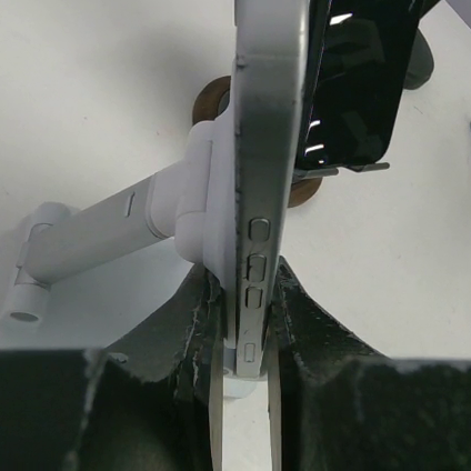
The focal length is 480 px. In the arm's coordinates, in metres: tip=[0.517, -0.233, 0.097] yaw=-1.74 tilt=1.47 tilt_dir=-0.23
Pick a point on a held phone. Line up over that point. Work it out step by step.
Held phone: pixel (268, 160)
Spot straight below the gripper: (153, 336)
Offset right in the picture ≈ -0.041 m (as if seen from straight overhead; perspective puts the point's pixel right of the landing spot)
Offset up in the picture ≈ -0.025 m (as if seen from straight overhead; perspective puts the point's pixel above the landing spot)
Picture right, in the arm's axes = (cos(yaw), sin(yaw)) = (cos(-1.74), sin(-1.74)) = (-0.168, -0.986)
Picture up, in the arm's axes = (-sin(yaw), cos(yaw)) = (0.986, -0.168)
Move = offset right × picture right + offset up × picture up = -0.041 × (-0.168, -0.986) + (-0.025) × (0.986, -0.168) = (-0.018, 0.045) m
Target = tip + move = (0.517, -0.233) + (-0.018, 0.045) = (0.499, -0.188) m
Length of the move = √((-0.018)² + 0.045²) = 0.048 m
Lined up before moving (within 0.02 m)? 0.048 ≥ 0.02, so no
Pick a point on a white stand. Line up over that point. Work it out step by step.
White stand: pixel (110, 229)
Spot straight below the gripper: (153, 336)
Offset right in the picture ≈ -0.041 m
Offset up in the picture ≈ 0.007 m
Picture right, in the arm's axes = (cos(yaw), sin(yaw)) = (cos(-1.74), sin(-1.74)) = (-0.168, -0.986)
Picture up, in the arm's axes = (-sin(yaw), cos(yaw)) = (0.986, -0.168)
Move = offset right × picture right + offset up × picture up = -0.041 × (-0.168, -0.986) + 0.007 × (0.986, -0.168) = (0.014, 0.039) m
Target = tip + move = (0.517, -0.233) + (0.014, 0.039) = (0.531, -0.194) m
Length of the move = √(0.014² + 0.039²) = 0.041 m
Lined up before moving (within 0.02 m)? 0.041 ≥ 0.02, so no
